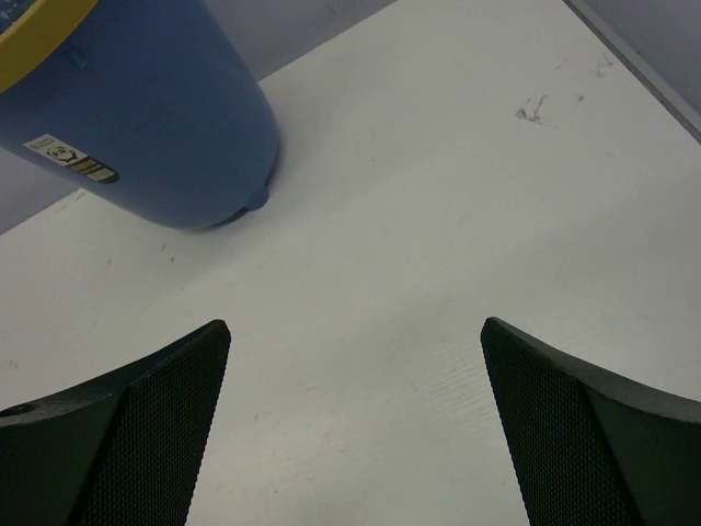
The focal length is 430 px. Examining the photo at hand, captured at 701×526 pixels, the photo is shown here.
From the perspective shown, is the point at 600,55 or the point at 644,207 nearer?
the point at 644,207

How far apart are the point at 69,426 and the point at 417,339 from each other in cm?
33.6

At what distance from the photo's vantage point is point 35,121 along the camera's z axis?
0.306m

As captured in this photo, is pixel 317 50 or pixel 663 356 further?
pixel 317 50

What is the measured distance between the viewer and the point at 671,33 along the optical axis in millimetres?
397

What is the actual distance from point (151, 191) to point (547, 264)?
37.0cm

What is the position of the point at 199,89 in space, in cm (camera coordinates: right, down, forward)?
(-13.8, -15.7, 37.1)

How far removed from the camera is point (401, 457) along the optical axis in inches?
14.03

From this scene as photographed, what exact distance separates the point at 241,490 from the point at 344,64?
0.495 meters

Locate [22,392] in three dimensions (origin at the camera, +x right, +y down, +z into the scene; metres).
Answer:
(-0.427, 0.156, 0.540)

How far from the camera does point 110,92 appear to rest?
0.313 meters

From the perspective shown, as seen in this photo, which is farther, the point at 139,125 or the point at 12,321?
the point at 12,321

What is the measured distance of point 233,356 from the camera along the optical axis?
448mm

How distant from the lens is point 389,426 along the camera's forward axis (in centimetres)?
36.9

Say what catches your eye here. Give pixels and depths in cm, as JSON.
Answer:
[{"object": "bin", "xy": [142, 121], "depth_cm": 34.5}]

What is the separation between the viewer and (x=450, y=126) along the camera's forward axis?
0.454m

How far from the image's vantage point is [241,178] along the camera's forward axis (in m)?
0.459

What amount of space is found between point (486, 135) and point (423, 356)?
232mm
